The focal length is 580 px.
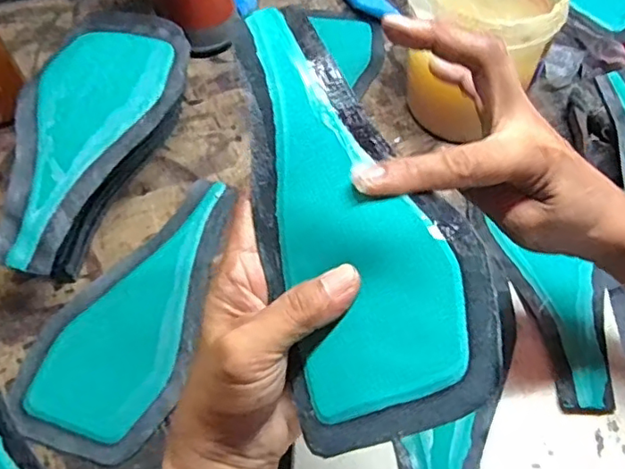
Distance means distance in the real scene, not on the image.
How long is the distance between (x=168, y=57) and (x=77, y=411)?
0.265 metres

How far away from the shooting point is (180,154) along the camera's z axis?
50.6 centimetres

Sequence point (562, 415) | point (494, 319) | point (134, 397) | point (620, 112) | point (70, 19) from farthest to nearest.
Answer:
point (70, 19) > point (620, 112) > point (134, 397) > point (562, 415) > point (494, 319)

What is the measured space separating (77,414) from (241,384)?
0.624 feet

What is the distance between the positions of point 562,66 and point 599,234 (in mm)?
305

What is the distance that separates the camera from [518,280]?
0.396 meters

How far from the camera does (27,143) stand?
42.8 cm

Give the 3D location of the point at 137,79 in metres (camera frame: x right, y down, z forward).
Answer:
(-0.128, -0.116, 0.459)

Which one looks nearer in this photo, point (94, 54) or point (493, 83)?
point (493, 83)

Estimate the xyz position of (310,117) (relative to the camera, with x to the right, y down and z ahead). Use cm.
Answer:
(0.0, -5.4, 26.9)

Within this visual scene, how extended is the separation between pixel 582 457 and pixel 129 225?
362mm

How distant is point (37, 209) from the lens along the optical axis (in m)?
0.405

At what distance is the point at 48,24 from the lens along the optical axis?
0.603 meters

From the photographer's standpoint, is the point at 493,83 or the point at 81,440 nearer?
the point at 493,83

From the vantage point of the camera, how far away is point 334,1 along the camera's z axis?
61.2 cm

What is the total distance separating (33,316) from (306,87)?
27.6cm

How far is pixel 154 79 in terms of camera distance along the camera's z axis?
1.506 ft

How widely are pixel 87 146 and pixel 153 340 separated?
0.144m

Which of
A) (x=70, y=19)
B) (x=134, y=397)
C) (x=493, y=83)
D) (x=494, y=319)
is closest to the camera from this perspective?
(x=494, y=319)

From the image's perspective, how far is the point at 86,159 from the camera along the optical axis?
0.427m

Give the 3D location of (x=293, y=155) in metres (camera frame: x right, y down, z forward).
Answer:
(-0.008, -0.036, 0.270)

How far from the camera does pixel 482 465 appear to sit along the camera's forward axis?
331 millimetres
